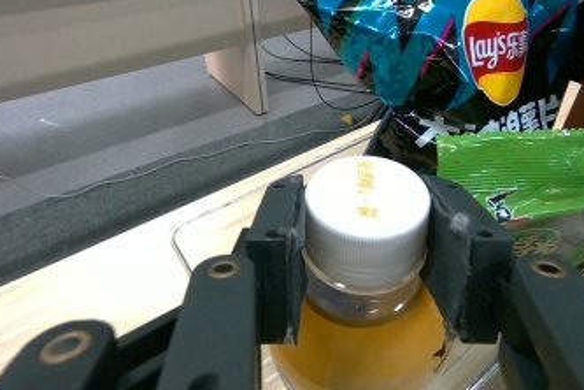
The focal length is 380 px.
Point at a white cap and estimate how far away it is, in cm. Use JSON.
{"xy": [386, 201], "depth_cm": 8.9}
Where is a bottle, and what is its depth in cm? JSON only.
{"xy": [370, 334], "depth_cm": 8.8}
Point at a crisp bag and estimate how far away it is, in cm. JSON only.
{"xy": [451, 37], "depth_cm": 17.4}
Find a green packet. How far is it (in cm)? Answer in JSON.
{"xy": [570, 183], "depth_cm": 14.7}
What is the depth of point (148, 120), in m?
1.705
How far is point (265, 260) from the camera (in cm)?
7.4
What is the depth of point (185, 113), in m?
1.754
